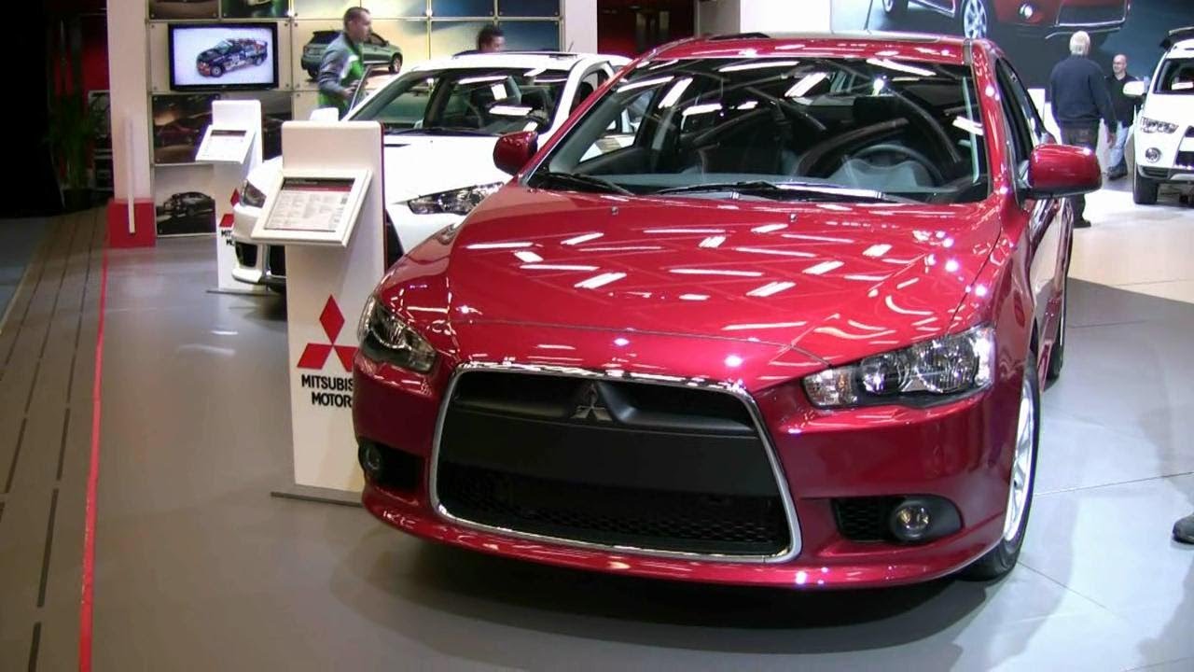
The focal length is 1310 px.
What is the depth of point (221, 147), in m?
7.99
